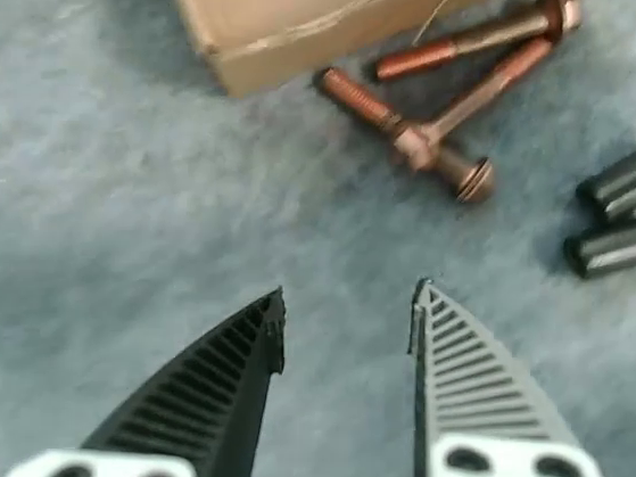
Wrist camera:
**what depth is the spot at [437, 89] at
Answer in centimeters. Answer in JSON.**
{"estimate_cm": 20.2}

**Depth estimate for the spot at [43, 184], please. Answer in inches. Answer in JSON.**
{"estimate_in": 8.1}

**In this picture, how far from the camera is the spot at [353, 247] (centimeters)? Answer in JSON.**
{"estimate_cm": 20.2}

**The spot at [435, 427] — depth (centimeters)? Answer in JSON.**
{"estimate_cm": 8.4}

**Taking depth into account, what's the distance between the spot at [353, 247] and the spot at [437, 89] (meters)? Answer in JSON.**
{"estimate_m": 0.070}

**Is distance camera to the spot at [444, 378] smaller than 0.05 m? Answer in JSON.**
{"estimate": false}

